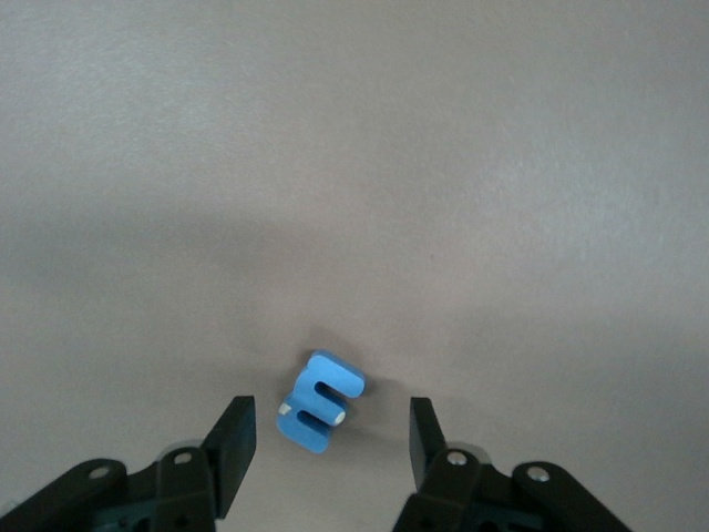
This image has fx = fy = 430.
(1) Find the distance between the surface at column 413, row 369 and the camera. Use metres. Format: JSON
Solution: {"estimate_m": 0.168}
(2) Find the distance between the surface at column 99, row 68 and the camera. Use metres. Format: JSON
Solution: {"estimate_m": 0.158}
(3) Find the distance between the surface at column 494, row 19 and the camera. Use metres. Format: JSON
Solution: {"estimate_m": 0.153}
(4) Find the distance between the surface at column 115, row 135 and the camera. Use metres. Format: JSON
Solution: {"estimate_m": 0.161}
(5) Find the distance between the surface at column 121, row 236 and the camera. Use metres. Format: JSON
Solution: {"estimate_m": 0.165}
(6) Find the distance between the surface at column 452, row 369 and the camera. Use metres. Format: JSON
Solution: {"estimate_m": 0.168}
